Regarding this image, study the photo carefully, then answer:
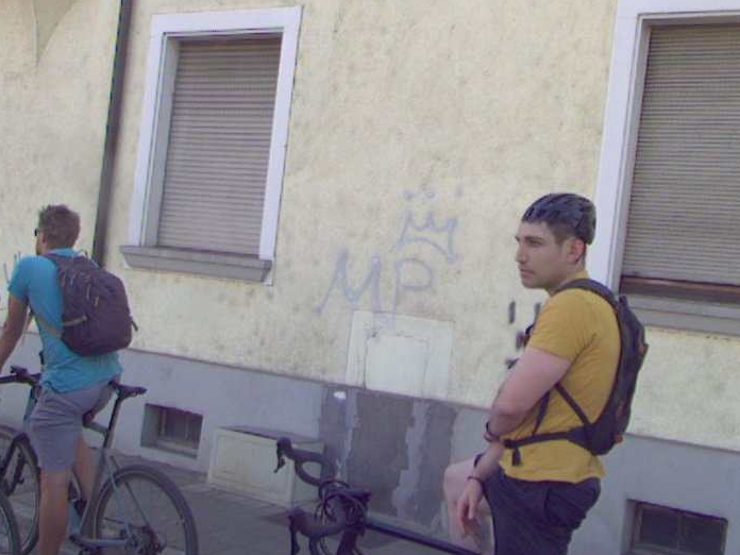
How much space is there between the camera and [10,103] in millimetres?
9714

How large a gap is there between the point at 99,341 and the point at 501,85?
11.9ft

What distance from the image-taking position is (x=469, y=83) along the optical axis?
7.44 m

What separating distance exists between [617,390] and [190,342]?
5.62 meters

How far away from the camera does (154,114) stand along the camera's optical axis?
887cm

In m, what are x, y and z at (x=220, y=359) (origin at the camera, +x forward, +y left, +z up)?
(8.28, 1.20, -0.63)

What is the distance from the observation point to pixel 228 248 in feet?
28.0

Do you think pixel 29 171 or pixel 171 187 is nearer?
pixel 171 187

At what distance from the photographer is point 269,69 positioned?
851 centimetres

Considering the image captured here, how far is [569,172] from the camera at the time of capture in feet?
23.0

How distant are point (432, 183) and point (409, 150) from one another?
30cm

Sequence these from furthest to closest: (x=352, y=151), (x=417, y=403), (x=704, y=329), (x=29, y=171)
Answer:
1. (x=29, y=171)
2. (x=352, y=151)
3. (x=417, y=403)
4. (x=704, y=329)

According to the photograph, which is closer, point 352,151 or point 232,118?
point 352,151

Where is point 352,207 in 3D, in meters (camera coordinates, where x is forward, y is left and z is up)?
(7.85, 0.14, 0.49)

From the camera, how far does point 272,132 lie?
27.0ft

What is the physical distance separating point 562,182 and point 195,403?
3.35 meters

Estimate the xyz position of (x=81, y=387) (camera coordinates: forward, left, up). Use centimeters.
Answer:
(494, 138, -50)

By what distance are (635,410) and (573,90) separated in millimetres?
4168

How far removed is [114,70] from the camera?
356 inches

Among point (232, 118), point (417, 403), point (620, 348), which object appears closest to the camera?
point (620, 348)

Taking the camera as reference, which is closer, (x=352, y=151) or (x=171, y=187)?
(x=352, y=151)

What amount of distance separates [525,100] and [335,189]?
1.58m

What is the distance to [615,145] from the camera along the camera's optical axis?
6886 mm
